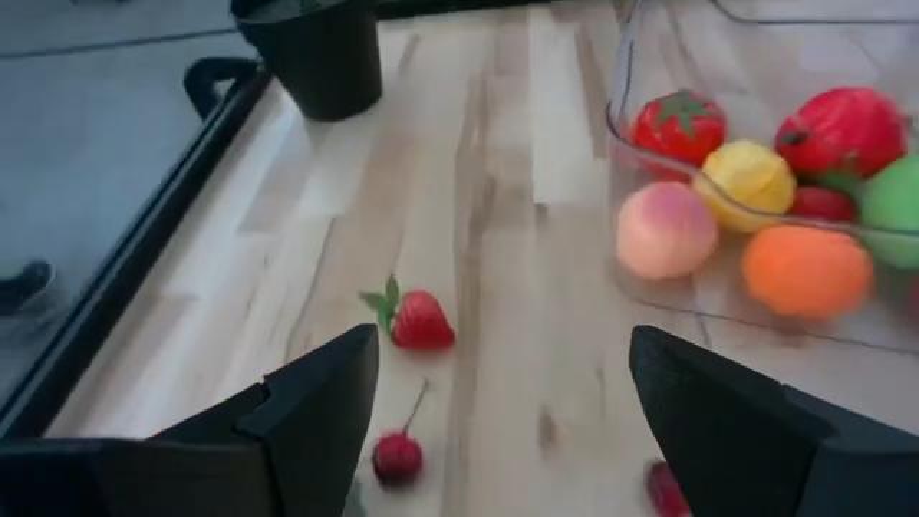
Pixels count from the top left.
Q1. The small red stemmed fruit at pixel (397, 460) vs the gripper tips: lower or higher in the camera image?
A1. The small red stemmed fruit at pixel (397, 460) is lower in the camera image.

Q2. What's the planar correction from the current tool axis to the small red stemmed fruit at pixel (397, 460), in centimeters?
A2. You'd move 4.0 centimeters left and 9.7 centimeters down.

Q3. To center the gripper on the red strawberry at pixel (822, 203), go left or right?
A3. Pretty sure it's right.

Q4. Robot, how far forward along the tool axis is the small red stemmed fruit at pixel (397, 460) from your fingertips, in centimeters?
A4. Still 6.7 centimeters.

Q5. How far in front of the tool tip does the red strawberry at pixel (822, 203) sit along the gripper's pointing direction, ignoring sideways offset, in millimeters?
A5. 144 millimeters more.

